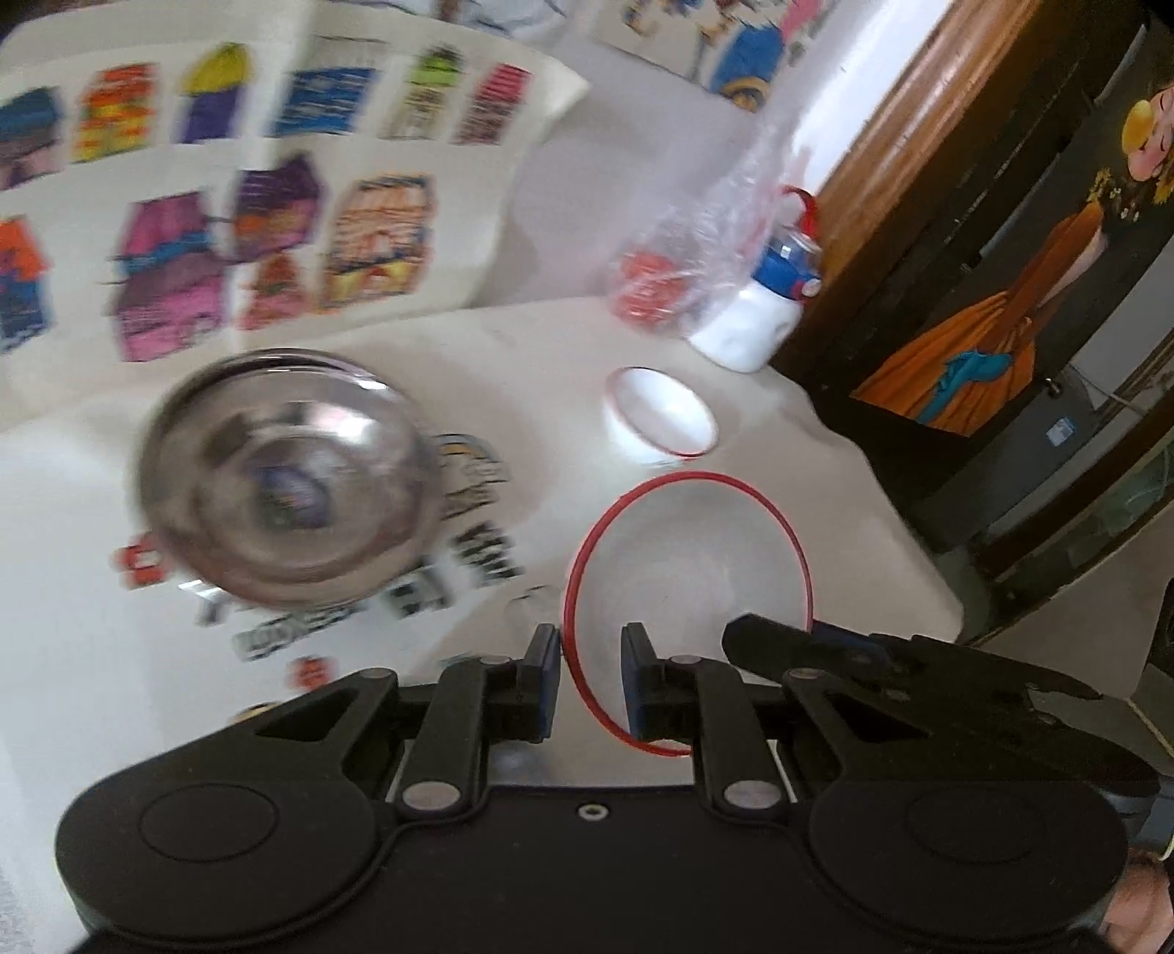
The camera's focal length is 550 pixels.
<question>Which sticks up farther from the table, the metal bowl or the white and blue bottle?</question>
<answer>white and blue bottle</answer>
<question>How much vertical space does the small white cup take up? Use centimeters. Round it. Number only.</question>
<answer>3</answer>
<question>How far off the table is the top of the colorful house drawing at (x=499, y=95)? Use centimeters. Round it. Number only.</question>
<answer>20</answer>
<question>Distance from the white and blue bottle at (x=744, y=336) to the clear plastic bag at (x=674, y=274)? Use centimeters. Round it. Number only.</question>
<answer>10</answer>
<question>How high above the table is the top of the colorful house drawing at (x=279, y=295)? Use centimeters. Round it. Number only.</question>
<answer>7</answer>
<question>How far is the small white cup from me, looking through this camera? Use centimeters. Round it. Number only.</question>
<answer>42</answer>
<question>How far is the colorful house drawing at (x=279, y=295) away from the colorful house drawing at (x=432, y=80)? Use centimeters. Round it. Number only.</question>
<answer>16</answer>
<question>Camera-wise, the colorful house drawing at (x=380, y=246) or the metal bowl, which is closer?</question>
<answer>metal bowl</answer>
